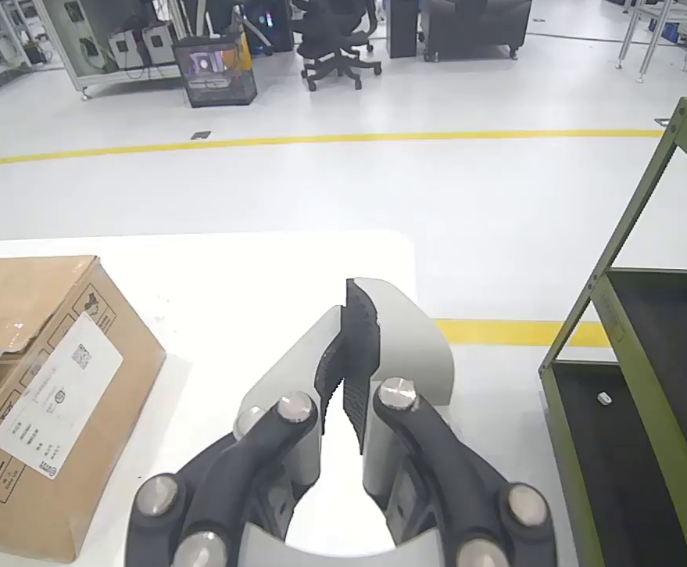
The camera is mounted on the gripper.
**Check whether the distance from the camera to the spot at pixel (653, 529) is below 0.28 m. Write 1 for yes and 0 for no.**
0

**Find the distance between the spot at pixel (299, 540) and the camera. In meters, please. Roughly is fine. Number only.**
0.3

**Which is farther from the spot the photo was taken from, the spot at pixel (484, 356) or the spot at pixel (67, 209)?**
spot at pixel (67, 209)

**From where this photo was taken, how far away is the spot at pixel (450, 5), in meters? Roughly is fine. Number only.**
2.9

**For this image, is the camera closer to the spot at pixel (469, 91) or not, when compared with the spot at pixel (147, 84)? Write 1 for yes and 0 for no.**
1

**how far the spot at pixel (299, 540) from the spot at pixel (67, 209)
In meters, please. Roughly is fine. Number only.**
2.3

